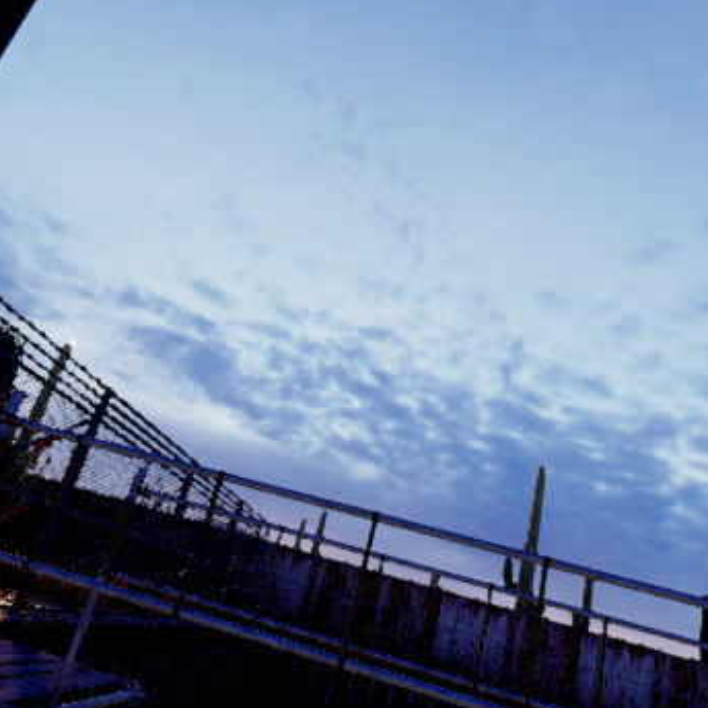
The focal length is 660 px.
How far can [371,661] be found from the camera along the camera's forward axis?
59.8 ft

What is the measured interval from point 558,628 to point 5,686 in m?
18.6

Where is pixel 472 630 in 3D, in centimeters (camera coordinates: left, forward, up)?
(-339, 1976, -804)

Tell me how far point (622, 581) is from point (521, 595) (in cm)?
150

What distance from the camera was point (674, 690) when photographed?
62.2 ft

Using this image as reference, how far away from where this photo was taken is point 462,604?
2005 cm

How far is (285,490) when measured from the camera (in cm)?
253

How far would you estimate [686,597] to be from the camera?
232 cm

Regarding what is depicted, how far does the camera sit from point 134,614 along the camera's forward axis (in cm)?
1070

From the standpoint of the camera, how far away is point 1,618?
258 inches

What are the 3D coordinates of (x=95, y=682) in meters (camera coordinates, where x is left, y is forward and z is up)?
(1.88, 4.80, -2.37)

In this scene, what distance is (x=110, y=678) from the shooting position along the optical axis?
5121mm

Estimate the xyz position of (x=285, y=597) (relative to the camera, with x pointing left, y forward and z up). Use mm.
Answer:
(2153, 20353, -7407)

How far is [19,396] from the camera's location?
2.74 metres
